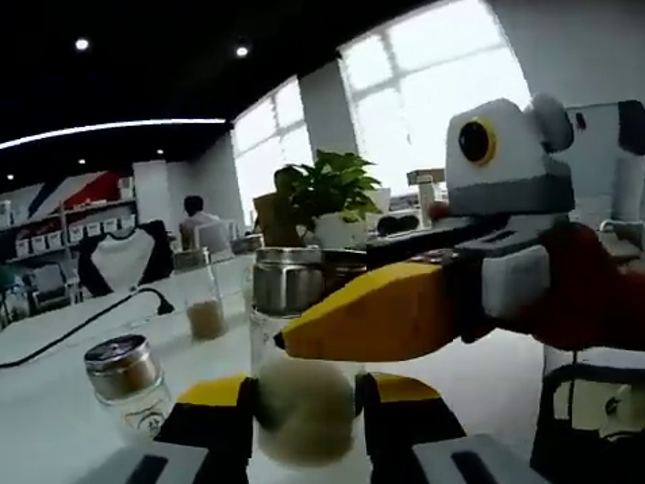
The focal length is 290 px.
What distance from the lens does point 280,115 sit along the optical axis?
343.7cm

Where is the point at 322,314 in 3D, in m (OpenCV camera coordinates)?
(0.000, 0.019, 0.072)

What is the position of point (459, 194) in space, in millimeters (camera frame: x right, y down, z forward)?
(82, -29, 156)

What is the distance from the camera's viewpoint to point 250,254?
0.412 metres

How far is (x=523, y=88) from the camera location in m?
1.531

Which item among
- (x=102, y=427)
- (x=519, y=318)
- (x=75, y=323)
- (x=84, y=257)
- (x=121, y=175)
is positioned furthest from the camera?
(x=121, y=175)

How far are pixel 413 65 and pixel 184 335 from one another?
2.688 meters

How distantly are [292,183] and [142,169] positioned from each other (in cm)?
469.0

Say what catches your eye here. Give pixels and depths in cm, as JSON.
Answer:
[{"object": "plant", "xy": [337, 187], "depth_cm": 96.1}, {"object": "seasoning bottle", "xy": [304, 413], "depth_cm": 8.6}]

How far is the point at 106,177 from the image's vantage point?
385.2 cm

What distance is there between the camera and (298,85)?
3.069 meters

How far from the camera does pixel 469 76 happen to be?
181.7 centimetres

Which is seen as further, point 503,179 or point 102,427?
point 102,427

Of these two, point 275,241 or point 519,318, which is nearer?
point 519,318

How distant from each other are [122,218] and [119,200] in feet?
0.998

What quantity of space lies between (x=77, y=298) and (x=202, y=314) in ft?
10.440

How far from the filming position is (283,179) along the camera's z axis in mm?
1058

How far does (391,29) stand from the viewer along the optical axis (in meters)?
2.143
